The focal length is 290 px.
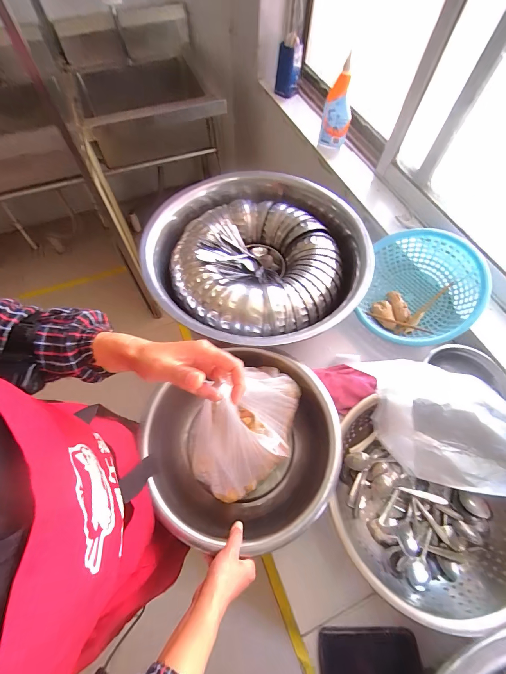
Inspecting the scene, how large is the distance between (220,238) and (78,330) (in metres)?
0.518

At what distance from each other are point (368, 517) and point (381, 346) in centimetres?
42.3

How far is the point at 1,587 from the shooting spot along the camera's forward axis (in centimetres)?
16.6

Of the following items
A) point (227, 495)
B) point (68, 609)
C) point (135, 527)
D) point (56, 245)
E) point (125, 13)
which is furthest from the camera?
point (56, 245)

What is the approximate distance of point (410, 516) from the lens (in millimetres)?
574

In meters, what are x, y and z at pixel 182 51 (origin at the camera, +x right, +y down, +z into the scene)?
(-0.373, -1.518, 1.547)

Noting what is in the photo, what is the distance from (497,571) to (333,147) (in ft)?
4.016

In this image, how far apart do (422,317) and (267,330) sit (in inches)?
17.56

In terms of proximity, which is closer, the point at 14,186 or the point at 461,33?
the point at 461,33

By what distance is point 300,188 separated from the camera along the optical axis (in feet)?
2.829

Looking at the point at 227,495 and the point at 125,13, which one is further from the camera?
the point at 125,13

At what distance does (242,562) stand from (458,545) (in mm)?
438

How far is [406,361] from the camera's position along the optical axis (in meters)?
0.682

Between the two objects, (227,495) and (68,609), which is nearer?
(68,609)

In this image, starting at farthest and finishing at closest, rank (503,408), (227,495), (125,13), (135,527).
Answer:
1. (125,13)
2. (503,408)
3. (227,495)
4. (135,527)

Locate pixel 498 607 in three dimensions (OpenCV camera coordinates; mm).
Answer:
(384, 425, 456)

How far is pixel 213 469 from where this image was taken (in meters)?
0.502

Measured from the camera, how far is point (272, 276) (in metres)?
0.736

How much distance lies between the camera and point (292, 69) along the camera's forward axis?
114.4 centimetres

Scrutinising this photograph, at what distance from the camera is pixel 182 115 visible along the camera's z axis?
1.218 meters

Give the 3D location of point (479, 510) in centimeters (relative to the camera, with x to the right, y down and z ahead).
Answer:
(44.0, 33.7, 56.5)

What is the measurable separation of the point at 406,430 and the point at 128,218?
188.9 centimetres

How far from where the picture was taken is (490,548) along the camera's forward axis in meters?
0.551
